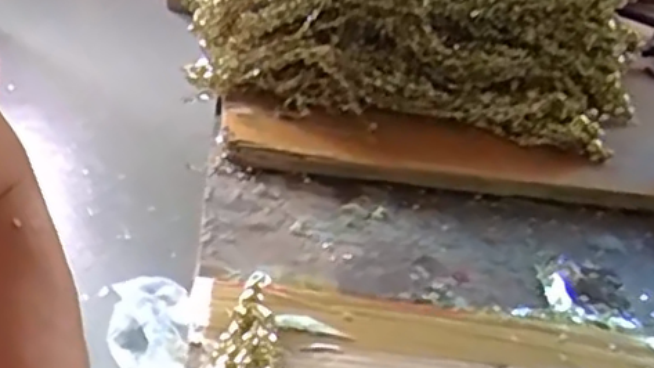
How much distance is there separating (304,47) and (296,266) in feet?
0.651

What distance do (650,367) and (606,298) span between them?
0.223 ft

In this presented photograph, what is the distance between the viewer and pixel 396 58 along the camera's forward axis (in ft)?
2.150

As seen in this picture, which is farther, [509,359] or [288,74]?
[288,74]

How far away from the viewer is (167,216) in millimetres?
1621

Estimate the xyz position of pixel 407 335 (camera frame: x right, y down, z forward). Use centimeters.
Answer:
(4.2, 8.3, 46.2)

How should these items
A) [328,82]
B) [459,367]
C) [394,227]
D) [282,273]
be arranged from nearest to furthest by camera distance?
[459,367] < [282,273] < [394,227] < [328,82]

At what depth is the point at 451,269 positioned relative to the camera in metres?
0.535

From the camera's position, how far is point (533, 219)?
0.603m

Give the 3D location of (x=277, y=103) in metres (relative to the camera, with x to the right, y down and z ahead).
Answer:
(-0.040, -0.063, 0.642)

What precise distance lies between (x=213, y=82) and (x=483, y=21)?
0.216 m

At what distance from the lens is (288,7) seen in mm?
636

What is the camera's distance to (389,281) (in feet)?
1.674

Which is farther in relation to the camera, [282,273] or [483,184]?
[483,184]

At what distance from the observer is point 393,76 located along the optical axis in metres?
0.653

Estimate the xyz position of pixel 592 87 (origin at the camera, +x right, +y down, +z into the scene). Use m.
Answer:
(0.208, -0.077, 0.701)

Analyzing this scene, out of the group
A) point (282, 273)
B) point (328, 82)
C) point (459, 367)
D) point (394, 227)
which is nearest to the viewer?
point (459, 367)

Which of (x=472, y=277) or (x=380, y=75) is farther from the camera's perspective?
(x=380, y=75)

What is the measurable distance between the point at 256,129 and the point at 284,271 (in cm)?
14.6

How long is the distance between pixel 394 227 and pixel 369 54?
157 mm

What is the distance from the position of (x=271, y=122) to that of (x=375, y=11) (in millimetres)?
116

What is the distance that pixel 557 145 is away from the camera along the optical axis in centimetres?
65.5

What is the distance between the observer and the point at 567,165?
64.2 centimetres
